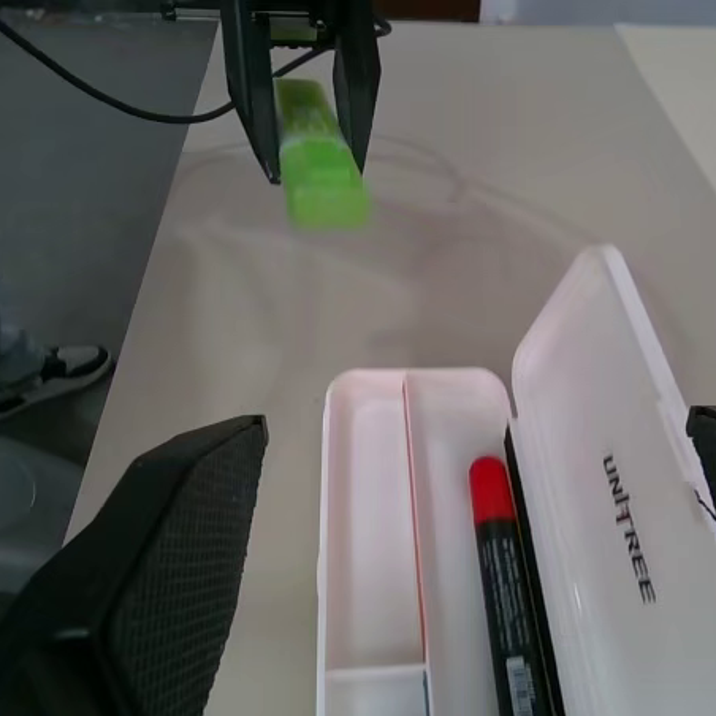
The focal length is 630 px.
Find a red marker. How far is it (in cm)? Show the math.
Pixel: (502, 601)
Endpoints: (487, 612), (531, 606)
Apparent size = sqrt((531 - 487)**2 + (612 - 606)**2) = 44 px
Actual size ~ 1.6 cm
Distance = focal length * actual size / apparent size = 630 * 1.6 / 44 = 22.9 cm
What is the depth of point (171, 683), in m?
0.064
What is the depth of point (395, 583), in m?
0.247
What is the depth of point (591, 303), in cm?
23.7
